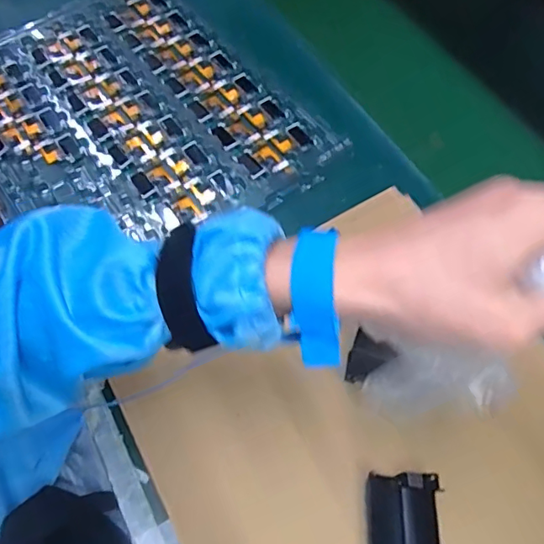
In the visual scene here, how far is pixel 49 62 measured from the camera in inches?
21.78

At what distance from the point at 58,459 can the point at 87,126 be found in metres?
0.33

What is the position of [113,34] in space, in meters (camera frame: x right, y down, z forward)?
(-0.181, -0.272, 0.574)

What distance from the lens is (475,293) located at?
0.743 ft

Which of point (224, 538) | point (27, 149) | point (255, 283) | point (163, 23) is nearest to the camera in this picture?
point (255, 283)

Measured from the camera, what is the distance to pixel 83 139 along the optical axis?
0.50 m

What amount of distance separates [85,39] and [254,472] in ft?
1.64

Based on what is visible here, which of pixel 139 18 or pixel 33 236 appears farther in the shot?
pixel 139 18

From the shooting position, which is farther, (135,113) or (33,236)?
(135,113)

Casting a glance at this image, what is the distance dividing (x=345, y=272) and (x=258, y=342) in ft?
0.19

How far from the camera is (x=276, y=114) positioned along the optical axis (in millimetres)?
521

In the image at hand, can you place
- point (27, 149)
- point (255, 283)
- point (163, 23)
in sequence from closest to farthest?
point (255, 283) < point (27, 149) < point (163, 23)

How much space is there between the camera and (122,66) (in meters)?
0.55

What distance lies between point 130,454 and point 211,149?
0.28 m

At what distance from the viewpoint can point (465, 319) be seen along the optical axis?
22.9 cm

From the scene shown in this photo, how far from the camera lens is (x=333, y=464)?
1.216 feet

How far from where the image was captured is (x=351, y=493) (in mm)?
363

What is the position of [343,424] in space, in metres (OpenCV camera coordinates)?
(0.050, 0.108, 0.374)

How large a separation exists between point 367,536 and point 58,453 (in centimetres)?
29.2

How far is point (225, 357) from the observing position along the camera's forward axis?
0.38 meters

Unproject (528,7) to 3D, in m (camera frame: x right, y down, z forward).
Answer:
(0.482, -0.499, 0.996)

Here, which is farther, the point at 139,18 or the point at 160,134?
the point at 139,18

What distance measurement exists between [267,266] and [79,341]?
9.9 centimetres
